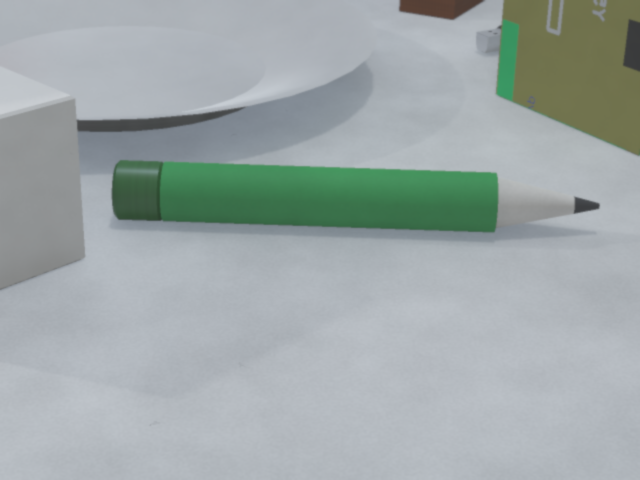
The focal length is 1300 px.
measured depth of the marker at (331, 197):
37.6 centimeters
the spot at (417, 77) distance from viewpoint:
51.5 centimeters
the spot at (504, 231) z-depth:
38.7 centimeters
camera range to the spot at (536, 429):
29.2 centimeters
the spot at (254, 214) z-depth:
37.9 centimeters
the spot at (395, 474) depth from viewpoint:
27.6 centimeters
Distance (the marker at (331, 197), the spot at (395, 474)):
11.9 centimeters
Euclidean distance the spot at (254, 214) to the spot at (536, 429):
12.1 centimeters
